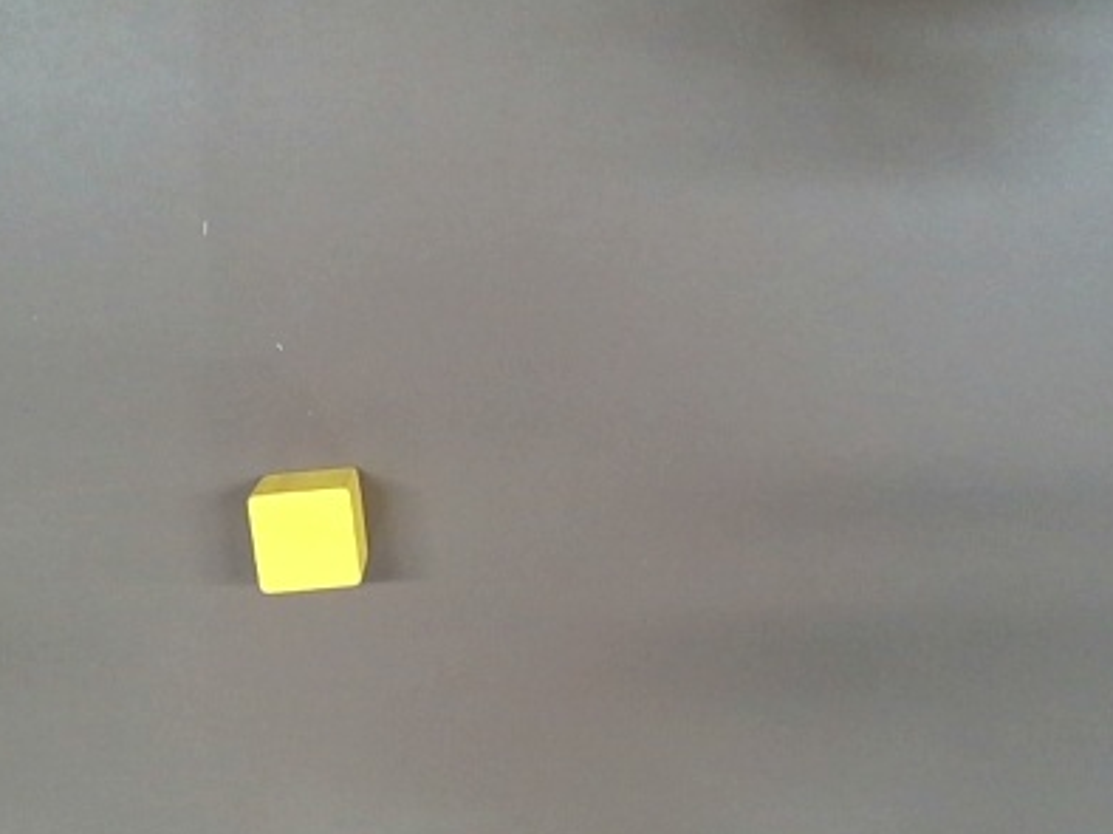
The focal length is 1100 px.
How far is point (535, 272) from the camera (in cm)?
54.4
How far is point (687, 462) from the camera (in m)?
0.570
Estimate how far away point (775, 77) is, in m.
0.523
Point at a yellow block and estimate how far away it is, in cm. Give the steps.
Location: (312, 532)
Endpoints: (248, 537), (366, 526)
Size in the image = √((366 − 248)² + (537 − 526)²) = 119 px
True size ≈ 5.6 cm
Depth = focal length × true size ÷ size in the image = 1100 × 5.6 ÷ 119 = 51.8 cm
